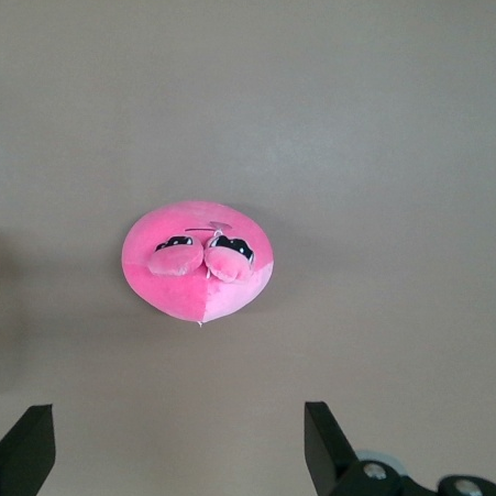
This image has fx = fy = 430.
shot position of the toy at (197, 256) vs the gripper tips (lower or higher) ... higher
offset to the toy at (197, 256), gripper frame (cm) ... right by 0.3, up by 2.7, forward by 27.4
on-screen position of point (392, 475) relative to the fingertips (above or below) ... below
